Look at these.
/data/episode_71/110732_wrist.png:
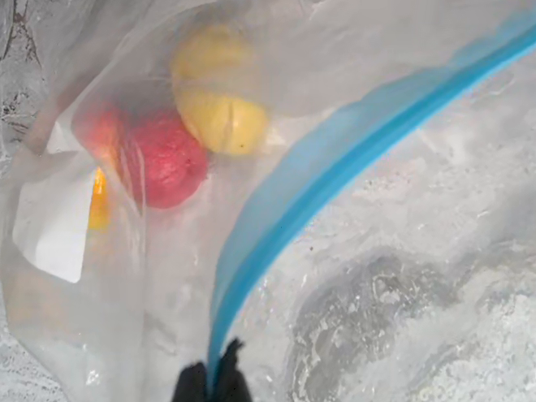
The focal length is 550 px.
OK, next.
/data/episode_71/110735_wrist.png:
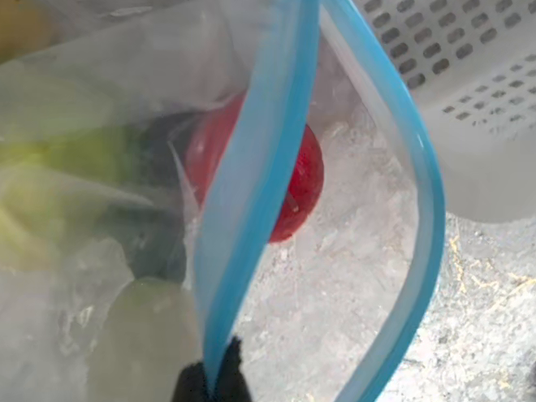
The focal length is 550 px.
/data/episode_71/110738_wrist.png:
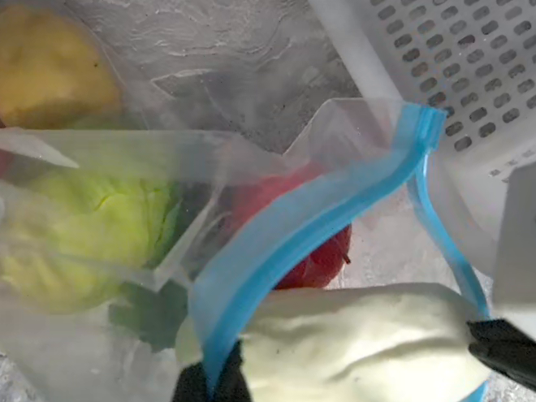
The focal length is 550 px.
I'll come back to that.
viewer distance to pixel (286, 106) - 33.8cm
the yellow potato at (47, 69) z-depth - 31.7cm
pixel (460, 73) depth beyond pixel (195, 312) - 22.5cm
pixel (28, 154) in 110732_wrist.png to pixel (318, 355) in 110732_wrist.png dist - 25.1cm
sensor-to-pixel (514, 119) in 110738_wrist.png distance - 33.5cm
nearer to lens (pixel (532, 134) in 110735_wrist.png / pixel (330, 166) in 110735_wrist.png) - pixel (532, 134) in 110735_wrist.png
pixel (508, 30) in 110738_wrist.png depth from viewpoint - 32.7cm
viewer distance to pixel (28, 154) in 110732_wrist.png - 40.9cm
